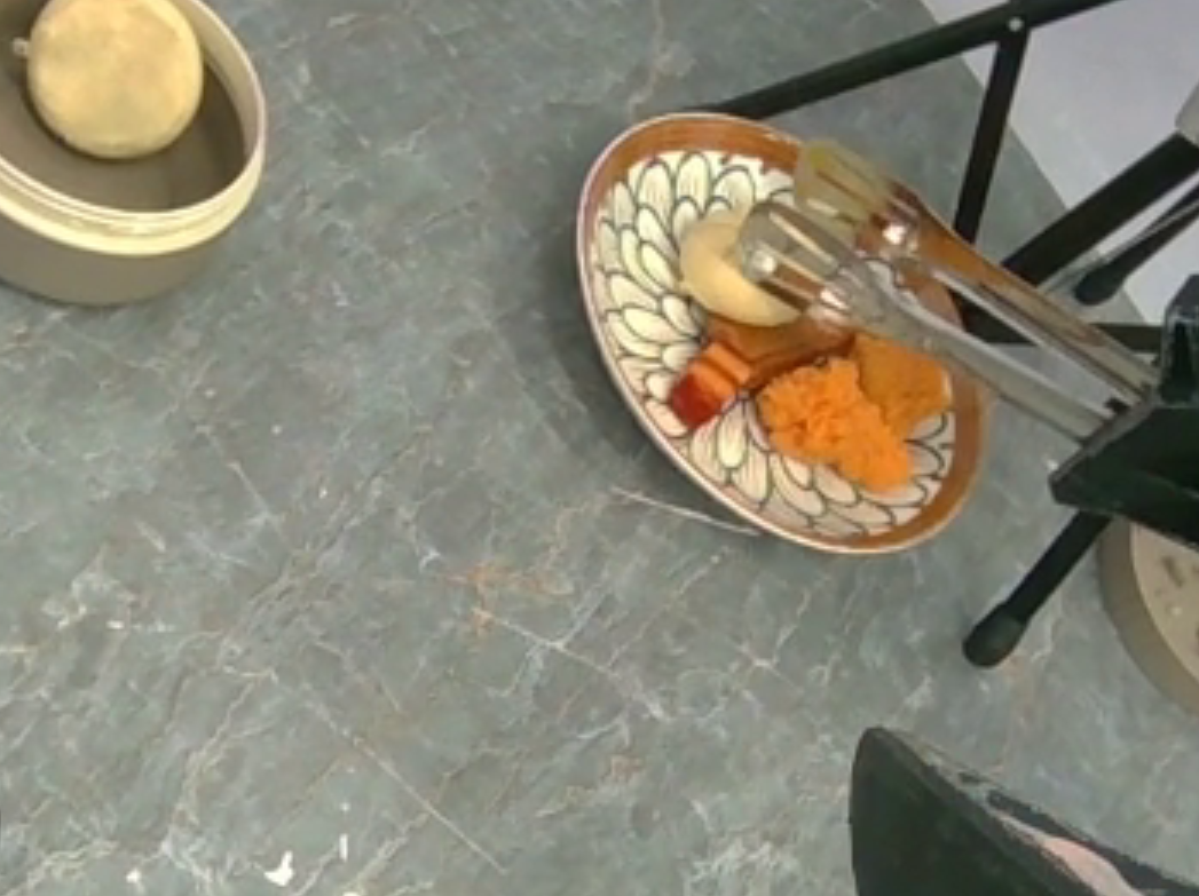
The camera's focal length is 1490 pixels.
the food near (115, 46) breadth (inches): 2.3
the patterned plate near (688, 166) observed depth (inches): 25.1
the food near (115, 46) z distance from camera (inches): 19.2
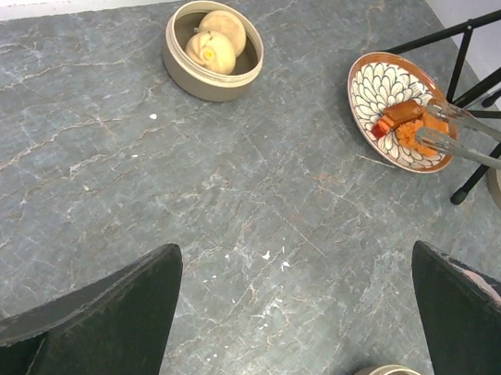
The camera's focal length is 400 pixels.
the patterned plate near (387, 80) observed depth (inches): 25.1
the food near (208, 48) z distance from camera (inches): 17.9
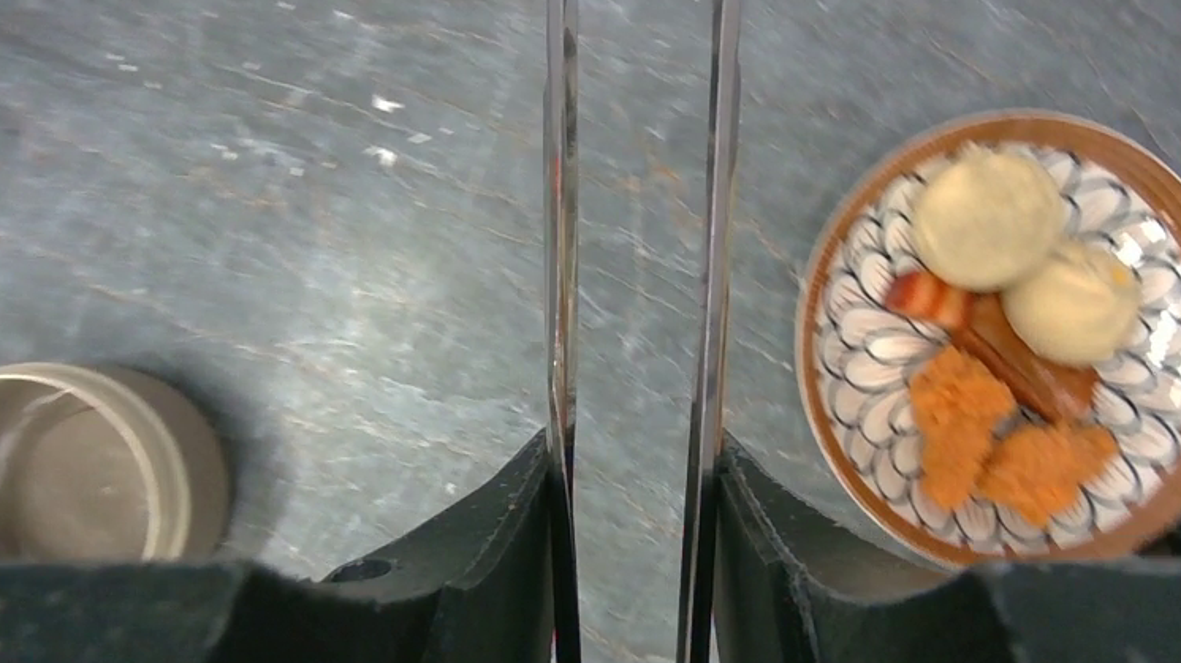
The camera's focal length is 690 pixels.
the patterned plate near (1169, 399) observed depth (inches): 12.5
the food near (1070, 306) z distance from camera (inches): 11.2
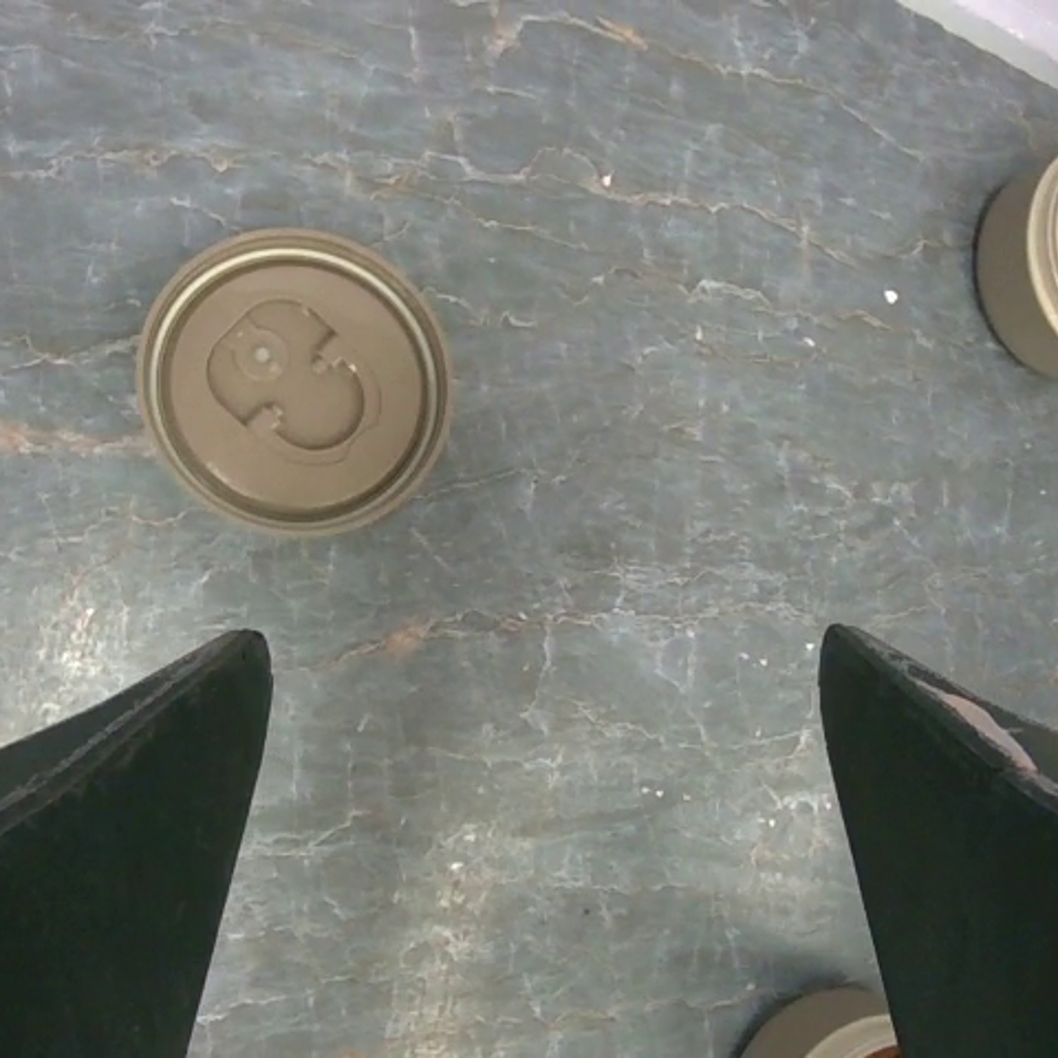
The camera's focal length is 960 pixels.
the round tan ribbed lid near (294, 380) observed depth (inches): 14.6
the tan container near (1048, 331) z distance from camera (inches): 18.2
